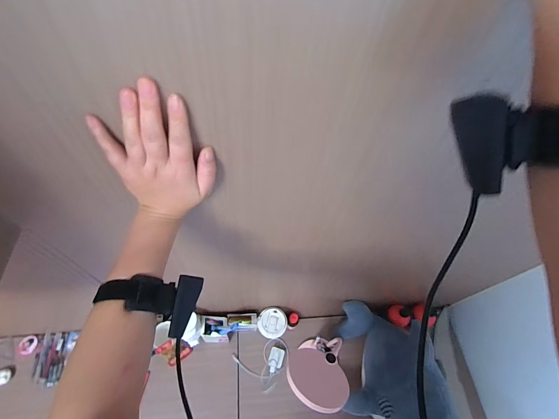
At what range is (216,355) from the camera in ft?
3.182

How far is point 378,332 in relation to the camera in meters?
0.930

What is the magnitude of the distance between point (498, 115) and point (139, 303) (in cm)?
34.2

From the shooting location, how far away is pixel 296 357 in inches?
40.54

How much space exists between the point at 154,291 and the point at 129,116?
177 mm

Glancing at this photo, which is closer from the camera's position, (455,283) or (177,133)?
(177,133)

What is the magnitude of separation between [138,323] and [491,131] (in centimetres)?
34.3

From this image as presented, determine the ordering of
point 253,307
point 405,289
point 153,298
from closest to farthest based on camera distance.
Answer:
point 153,298, point 253,307, point 405,289

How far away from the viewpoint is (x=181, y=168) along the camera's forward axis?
299mm

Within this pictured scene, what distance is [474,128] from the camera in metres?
0.206

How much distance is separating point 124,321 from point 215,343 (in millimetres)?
778

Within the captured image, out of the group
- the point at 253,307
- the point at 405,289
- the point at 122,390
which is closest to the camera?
the point at 122,390

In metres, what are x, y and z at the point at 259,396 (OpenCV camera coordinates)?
(-0.065, 0.601, 0.932)

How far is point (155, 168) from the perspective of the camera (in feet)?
0.974

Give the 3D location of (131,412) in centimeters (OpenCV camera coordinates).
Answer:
(-13.6, 18.6, 26.5)

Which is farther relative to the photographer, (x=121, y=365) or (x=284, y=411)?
(x=284, y=411)

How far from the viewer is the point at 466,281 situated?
103.9 centimetres

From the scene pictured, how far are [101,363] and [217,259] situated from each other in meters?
0.324

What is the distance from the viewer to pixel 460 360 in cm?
105.8

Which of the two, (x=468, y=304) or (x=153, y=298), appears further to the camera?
(x=468, y=304)

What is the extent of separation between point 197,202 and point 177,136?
0.283ft

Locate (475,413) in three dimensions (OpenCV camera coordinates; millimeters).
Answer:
(657, 687, 976)

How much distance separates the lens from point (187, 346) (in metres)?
0.932
